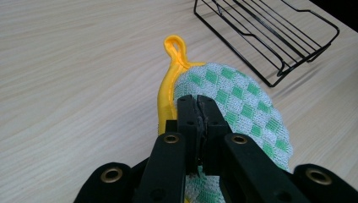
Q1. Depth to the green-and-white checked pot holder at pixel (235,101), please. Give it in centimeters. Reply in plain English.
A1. Depth: 15.1 cm.

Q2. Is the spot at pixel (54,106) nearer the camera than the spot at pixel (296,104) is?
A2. Yep

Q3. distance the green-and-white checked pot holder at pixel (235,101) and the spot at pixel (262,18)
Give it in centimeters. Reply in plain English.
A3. My estimate is 29.4 cm.

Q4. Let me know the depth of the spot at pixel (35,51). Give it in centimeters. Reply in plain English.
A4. 25.2 cm from the camera.

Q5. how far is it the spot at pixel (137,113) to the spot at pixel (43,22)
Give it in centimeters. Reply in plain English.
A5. Close to 21.8 cm.

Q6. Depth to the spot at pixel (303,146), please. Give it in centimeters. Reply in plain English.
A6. Around 23.4 cm.

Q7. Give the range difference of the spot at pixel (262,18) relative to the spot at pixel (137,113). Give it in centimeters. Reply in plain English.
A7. The spot at pixel (262,18) is farther by 13.8 cm.

